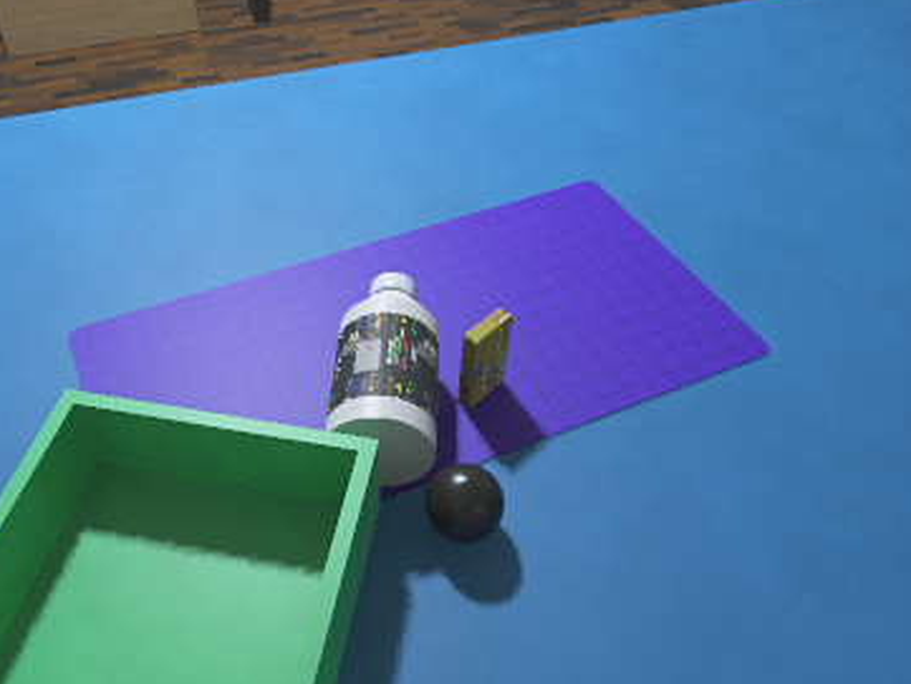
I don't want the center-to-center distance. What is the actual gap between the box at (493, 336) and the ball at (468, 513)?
around 0.06 m
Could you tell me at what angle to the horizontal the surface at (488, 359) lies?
around 90°
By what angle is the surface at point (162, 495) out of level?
around 0°
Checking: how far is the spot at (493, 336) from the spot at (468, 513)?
around 0.11 m
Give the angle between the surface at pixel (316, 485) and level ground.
around 90°
